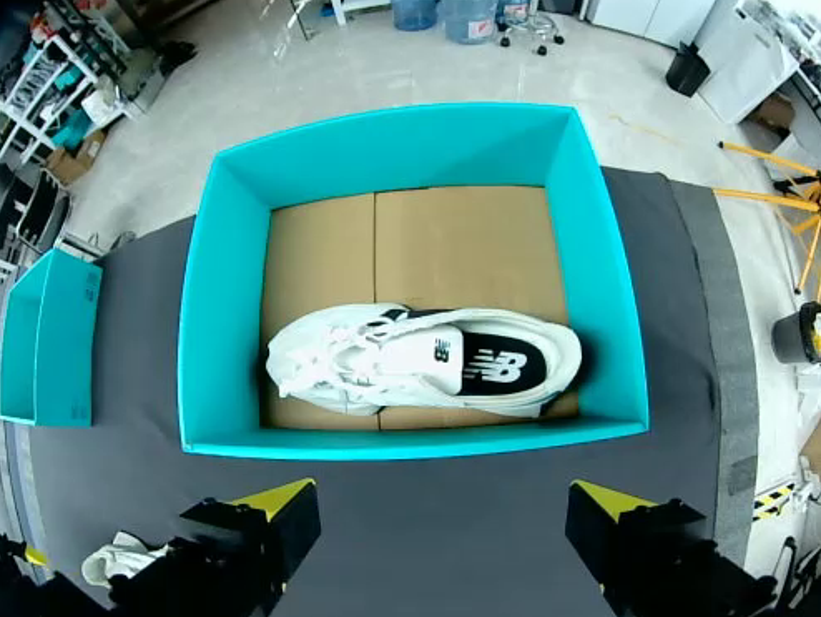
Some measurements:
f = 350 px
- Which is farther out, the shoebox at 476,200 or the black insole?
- The shoebox.
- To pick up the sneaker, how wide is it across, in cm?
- 7.3 cm.
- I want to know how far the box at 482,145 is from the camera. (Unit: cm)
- 31.2 cm.
